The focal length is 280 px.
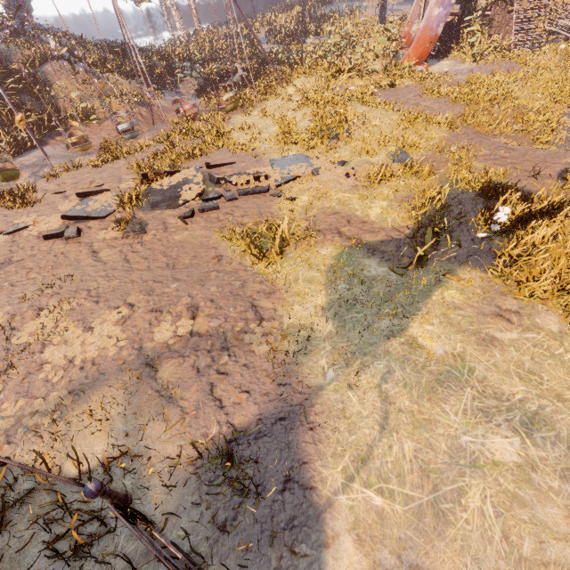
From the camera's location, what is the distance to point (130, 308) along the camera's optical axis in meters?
5.75

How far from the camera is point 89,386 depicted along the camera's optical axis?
15.0 ft

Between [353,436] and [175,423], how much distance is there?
245 cm

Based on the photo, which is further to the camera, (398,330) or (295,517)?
(398,330)

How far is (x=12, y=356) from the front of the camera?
5207 millimetres

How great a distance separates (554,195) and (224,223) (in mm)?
8133

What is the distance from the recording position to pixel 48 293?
635 centimetres

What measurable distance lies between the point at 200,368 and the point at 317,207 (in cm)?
552

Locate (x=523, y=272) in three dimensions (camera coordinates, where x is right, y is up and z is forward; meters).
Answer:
(4.50, 0.23, 5.39)

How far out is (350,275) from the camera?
5848mm

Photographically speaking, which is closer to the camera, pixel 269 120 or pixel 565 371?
pixel 565 371

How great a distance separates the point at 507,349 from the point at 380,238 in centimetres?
328

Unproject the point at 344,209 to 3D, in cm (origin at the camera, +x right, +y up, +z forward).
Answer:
(161, 204, 773)

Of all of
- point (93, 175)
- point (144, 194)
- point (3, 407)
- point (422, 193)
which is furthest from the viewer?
point (93, 175)

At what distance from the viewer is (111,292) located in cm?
618

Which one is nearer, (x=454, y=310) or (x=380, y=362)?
(x=380, y=362)

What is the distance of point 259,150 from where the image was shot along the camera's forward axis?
481 inches

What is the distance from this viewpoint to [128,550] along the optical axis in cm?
313

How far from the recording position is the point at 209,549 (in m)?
3.13

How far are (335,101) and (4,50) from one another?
22158mm

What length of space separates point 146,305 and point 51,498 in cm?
318

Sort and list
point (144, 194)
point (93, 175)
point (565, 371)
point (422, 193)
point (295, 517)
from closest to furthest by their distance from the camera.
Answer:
point (295, 517), point (565, 371), point (422, 193), point (144, 194), point (93, 175)

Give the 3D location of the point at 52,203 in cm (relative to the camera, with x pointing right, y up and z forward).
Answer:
(-876, 306, 1072)
